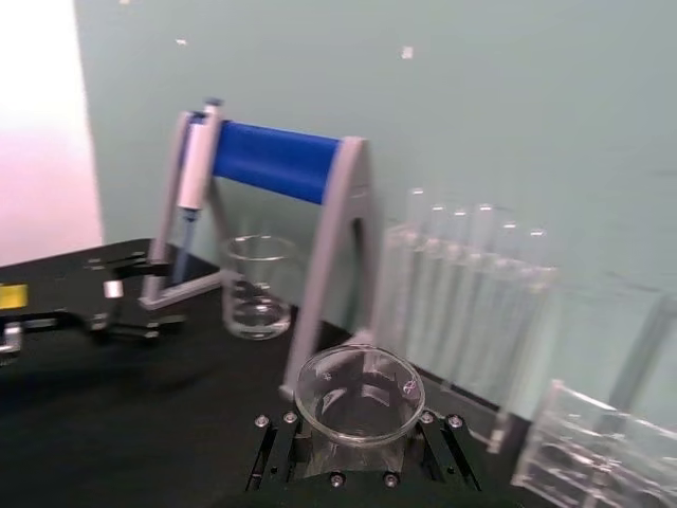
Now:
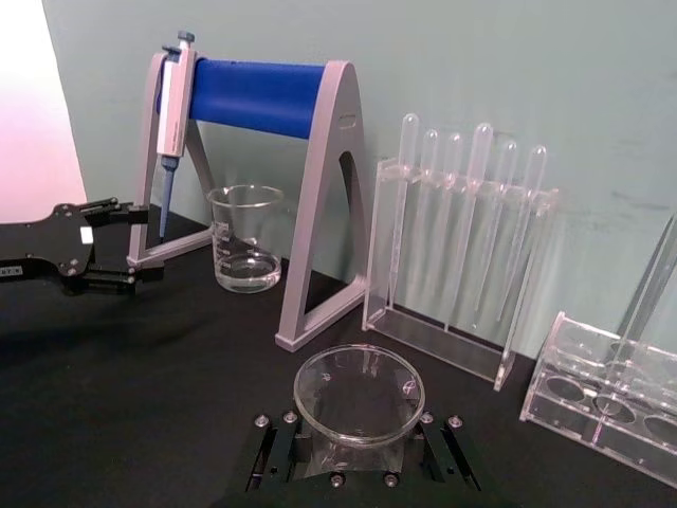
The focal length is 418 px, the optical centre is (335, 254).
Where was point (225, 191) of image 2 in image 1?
[240, 240]
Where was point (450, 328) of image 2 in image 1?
[449, 385]
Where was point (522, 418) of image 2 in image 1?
[513, 483]
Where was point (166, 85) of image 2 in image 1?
[191, 144]
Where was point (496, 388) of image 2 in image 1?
[490, 450]
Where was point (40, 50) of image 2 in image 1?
[74, 93]
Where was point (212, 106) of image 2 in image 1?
[234, 166]
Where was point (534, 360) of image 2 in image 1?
[528, 422]
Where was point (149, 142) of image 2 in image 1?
[171, 193]
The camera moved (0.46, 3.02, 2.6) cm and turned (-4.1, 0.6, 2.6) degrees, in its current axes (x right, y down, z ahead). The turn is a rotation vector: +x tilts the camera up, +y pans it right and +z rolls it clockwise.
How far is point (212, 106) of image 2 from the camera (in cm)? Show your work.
Match in image 1: (234, 166)
Lens distortion: small
Corrected for the turn = (234, 166) rotated by (4.1, -0.6, -2.6) degrees = (223, 139)
Parallax in y = 139 - 106 = 33 px
Pixels from centre = 139 - 254 = -115 px
Depth = (focal length * move down - pixels from centre * move ahead) / parallax = (418 * 3.02 - (-115) * 2.6) / 33 = (1262.36 - (-299)) / 33 = 1561.36 / 33 = 47.3 cm
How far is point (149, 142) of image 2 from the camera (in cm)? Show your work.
Match in image 1: (171, 193)
Lens distortion: small
Corrected for the turn = (171, 193) rotated by (4.1, -0.6, -2.6) degrees = (160, 170)
Parallax in y = 170 - 142 = 28 px
Pixels from centre = 170 - 254 = -84 px
Depth = (focal length * move down - pixels from centre * move ahead) / parallax = (418 * 3.02 - (-84) * 2.6) / 28 = (1262.36 - (-218.4)) / 28 = 1480.76 / 28 = 52.9 cm
